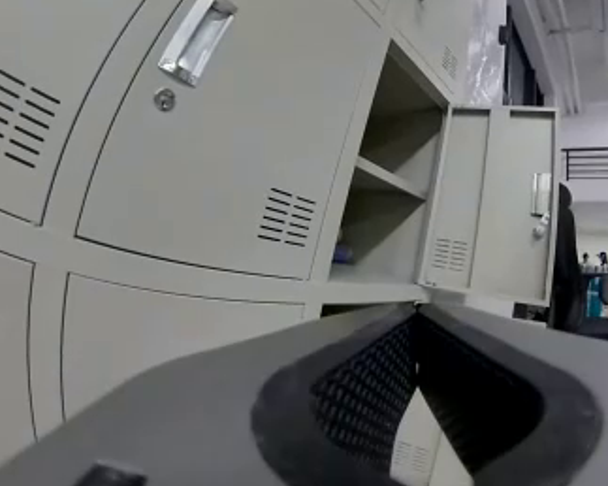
the closed door at 194,34 camera range:
25.7 centimeters.
the closed door at 194,34 → the spot at pixel 304,136 length:
17.3 centimeters.
the spot at pixel 575,42 distance from the spot at pixel 492,110:
569.1 centimeters.
range to the spot at pixel 304,136:
35.6 centimeters.
the spot at pixel 599,147 observed depth:
349.9 centimeters.
